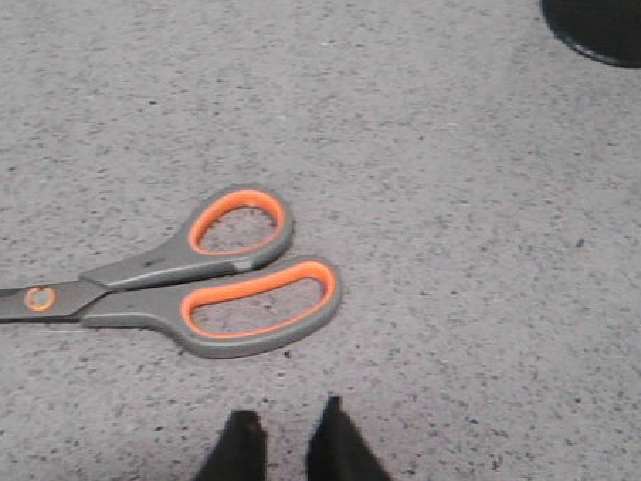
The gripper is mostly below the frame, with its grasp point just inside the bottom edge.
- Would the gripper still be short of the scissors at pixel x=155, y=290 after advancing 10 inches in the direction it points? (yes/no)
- no
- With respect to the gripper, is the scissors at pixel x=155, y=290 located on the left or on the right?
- I'd say left.
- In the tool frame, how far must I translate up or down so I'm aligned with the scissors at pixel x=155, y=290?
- Move 1.4 inches down.
